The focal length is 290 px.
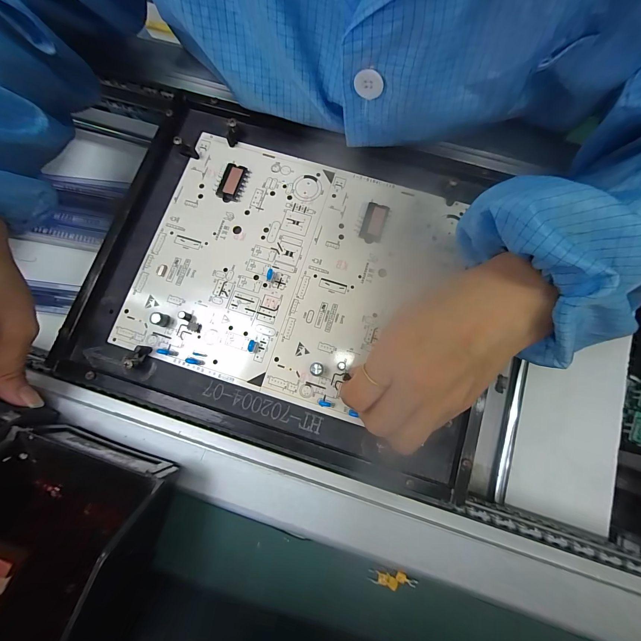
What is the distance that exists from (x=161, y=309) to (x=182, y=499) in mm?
144

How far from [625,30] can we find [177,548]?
0.413 metres

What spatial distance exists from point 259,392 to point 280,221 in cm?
14.7

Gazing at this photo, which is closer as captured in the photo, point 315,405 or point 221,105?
point 315,405

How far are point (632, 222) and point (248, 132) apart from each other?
0.287 metres

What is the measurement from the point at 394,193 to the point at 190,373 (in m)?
0.231

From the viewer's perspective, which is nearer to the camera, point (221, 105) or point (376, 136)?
point (376, 136)

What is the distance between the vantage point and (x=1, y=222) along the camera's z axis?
20.2 centimetres

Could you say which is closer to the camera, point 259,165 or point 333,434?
point 333,434

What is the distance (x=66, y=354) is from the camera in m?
0.234

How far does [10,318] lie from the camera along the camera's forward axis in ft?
0.633

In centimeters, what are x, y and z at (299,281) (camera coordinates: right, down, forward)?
(-1.7, -3.2, 24.7)

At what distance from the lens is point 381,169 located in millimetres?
273

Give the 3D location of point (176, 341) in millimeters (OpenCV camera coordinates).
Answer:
(-117, 17, 239)

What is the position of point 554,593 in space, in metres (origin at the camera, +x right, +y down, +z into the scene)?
(0.162, 0.189, 0.204)

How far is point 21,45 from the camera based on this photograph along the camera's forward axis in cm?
21.4

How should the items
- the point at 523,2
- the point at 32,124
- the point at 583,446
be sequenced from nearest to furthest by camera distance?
the point at 523,2 → the point at 32,124 → the point at 583,446

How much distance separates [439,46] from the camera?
0.169 metres

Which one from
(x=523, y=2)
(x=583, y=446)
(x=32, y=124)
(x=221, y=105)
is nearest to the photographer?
(x=523, y=2)

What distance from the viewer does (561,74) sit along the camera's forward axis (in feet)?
0.627

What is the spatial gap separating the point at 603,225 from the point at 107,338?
13.10 inches

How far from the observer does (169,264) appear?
25.1 cm

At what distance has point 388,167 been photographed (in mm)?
272
